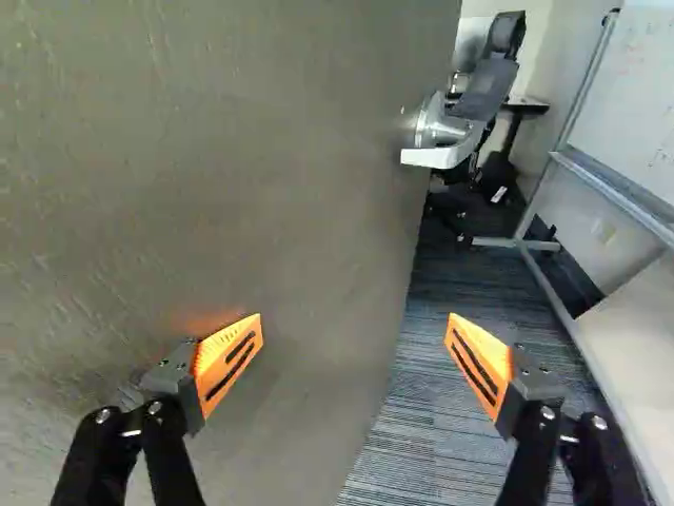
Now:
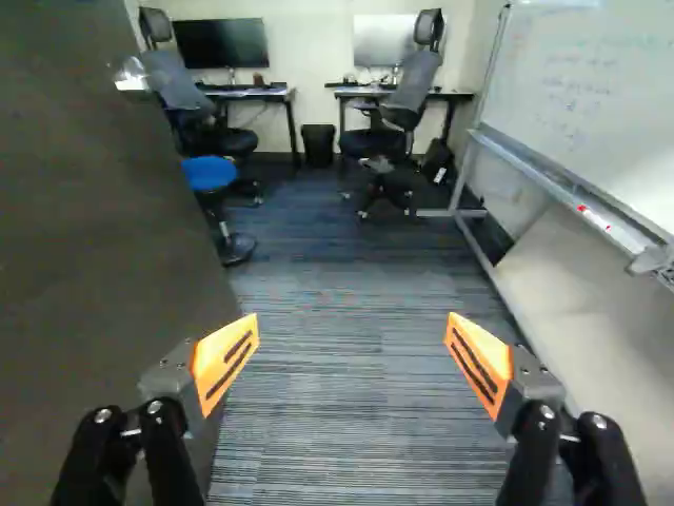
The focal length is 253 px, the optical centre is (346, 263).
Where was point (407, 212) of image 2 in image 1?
[460, 238]
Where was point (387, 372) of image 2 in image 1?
[440, 451]
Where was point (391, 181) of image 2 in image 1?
[441, 199]
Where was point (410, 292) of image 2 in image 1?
hidden
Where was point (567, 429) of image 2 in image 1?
on the gripper
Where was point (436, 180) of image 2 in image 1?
[494, 200]
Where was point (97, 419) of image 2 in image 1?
on the gripper
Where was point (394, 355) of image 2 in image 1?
[448, 428]
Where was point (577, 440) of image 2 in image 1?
on the gripper
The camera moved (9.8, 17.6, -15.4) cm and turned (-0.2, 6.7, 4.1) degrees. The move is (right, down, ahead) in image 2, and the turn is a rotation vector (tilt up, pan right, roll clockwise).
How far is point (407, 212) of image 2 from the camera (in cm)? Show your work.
Match in image 1: (460, 238)
Lens distortion: small
Corrected for the turn = (460, 238) rotated by (0.2, -6.7, -4.1) degrees = (424, 231)
Disparity in y = 231 - 212 = 19 px
Pixels from centre = 231 - 263 = -32 px
Depth = (focal length · move down - pixels from centre · move ahead) / disparity = (253 · 17.6 - (-32) · (-15.4)) / 19 = (4452.8 - 492.8) / 19 = 3960 / 19 = 208.4 cm
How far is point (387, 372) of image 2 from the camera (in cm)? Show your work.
Match in image 1: (440, 451)
Lens distortion: small
Corrected for the turn = (440, 451) rotated by (0.2, -6.7, -4.1) degrees = (420, 437)
Disparity in y = 437 - 372 = 65 px
Pixels from centre = 437 - 263 = 174 px
Depth = (focal length · move down - pixels from centre · move ahead) / disparity = (253 · 17.6 - 174 · (-15.4)) / 65 = (4452.8 - (-2679.6)) / 65 = 7132.4 / 65 = 109.7 cm
